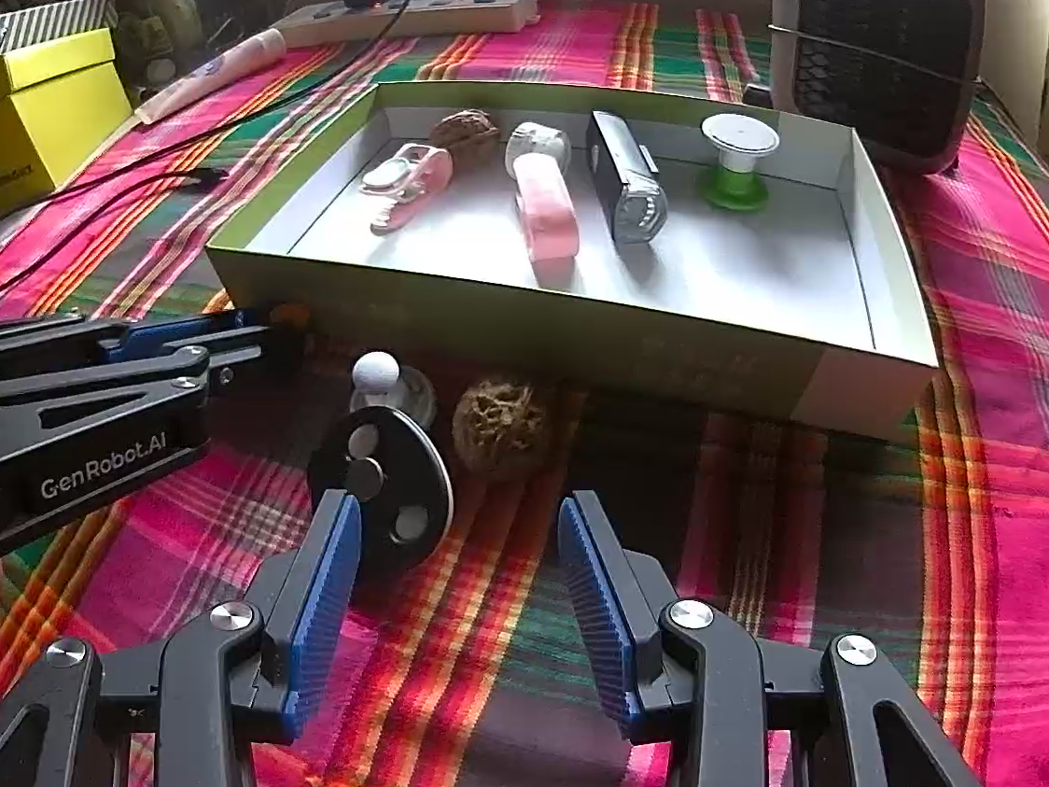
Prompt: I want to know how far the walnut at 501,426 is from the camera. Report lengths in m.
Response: Looks like 0.143 meters.

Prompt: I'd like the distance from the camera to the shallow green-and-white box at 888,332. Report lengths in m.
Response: Roughly 0.152 meters.

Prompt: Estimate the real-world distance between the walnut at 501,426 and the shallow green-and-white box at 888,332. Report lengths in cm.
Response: Around 13.6 centimeters.

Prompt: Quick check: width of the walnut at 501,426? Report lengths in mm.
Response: About 26 millimeters across.

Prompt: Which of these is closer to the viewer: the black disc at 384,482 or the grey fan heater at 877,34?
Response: It's the black disc.

